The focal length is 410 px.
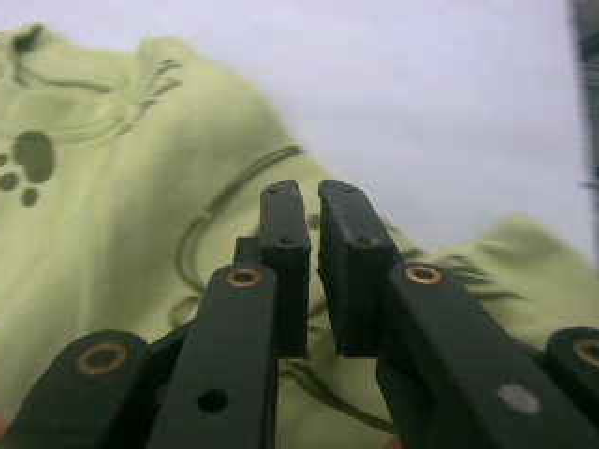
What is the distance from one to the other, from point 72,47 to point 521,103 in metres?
0.197

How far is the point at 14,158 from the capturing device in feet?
0.489

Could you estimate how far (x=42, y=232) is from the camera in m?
0.134

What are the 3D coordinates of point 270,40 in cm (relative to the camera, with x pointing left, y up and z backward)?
(1.3, 8.2, -18.0)

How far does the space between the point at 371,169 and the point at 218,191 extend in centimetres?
5.4

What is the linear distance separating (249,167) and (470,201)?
0.245 ft

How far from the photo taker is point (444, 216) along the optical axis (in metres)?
0.134

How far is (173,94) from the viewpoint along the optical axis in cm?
15.1

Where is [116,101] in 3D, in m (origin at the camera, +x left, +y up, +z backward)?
(0.076, 0.051, -0.166)

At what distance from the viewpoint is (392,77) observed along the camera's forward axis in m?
0.165

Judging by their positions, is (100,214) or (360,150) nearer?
(100,214)

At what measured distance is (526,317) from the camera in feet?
0.320

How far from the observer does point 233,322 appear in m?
0.062

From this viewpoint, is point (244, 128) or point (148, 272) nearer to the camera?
point (148, 272)

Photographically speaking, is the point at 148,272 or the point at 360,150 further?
the point at 360,150

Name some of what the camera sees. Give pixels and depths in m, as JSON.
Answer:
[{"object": "green cloth", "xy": [72, 232], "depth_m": 0.125}]

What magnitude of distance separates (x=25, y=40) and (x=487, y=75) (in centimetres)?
21.2

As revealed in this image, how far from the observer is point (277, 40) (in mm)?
180
